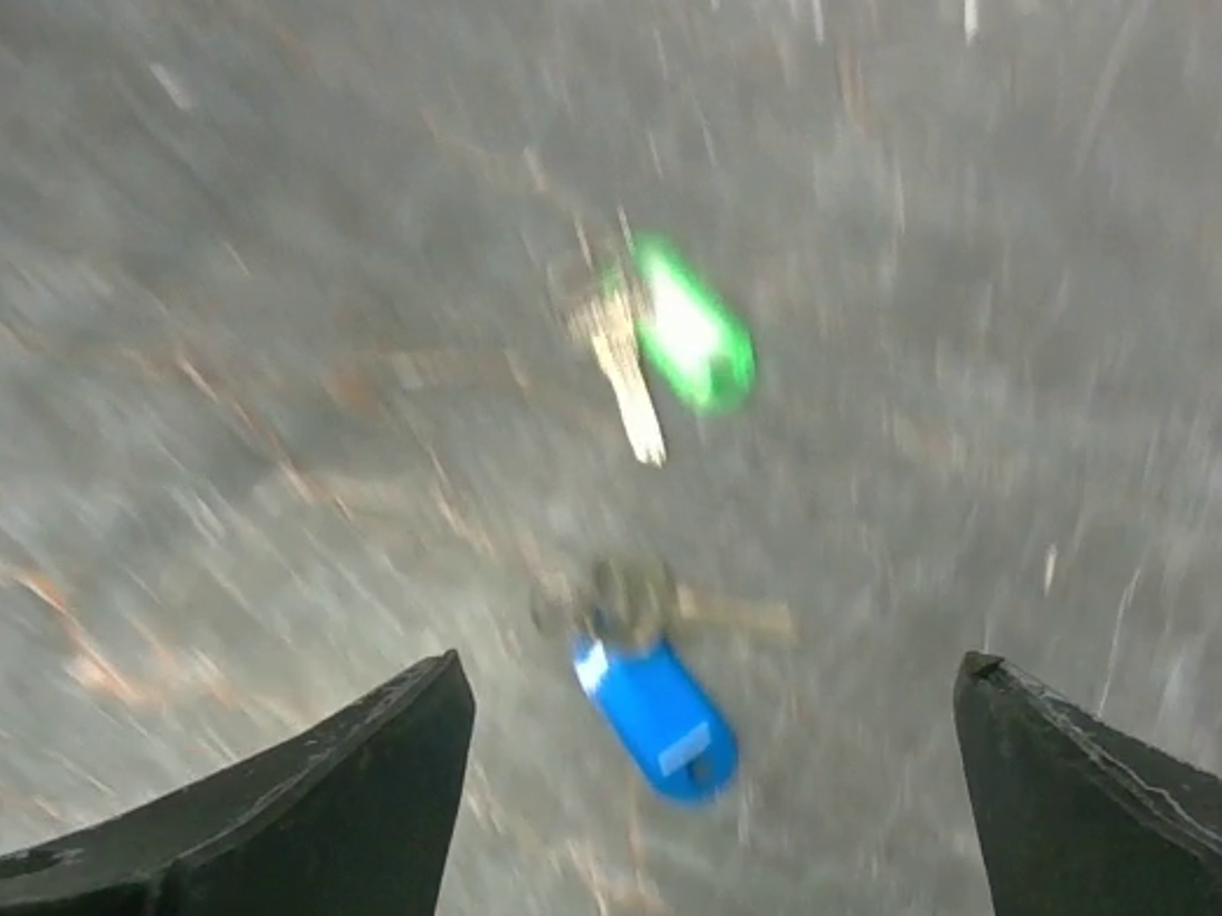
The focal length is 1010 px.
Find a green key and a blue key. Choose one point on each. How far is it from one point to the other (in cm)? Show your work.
Green key: pixel (695, 339), depth ≈ 25.5 cm
Blue key: pixel (641, 688), depth ≈ 23.7 cm
Difference in the image plane ≈ 8.6 cm
Depth difference = 25.5 - 23.7 = 1.8 cm
Total distance = √(difference in the image plane² + depth difference²) = √(8.6² + 1.8²) = 8.8 cm
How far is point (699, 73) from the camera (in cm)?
27.5
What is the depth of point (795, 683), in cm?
24.0
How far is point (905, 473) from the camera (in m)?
0.251
